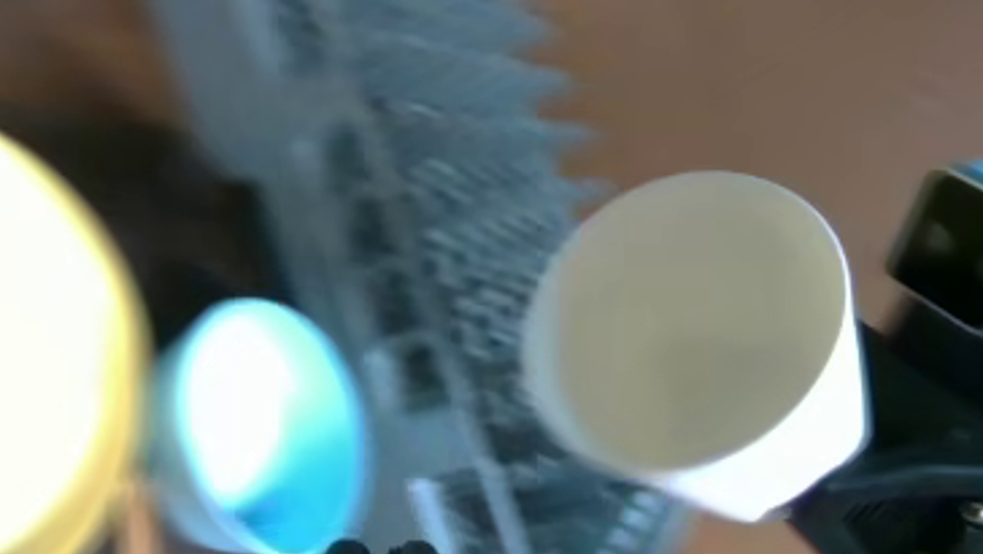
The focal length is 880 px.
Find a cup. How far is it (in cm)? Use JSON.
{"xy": [692, 363], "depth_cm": 20.5}
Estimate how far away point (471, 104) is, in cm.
66.2
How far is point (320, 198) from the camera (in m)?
0.466
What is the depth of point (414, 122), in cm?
57.3
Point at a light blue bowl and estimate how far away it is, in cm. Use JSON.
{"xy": [260, 452], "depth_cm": 44.4}
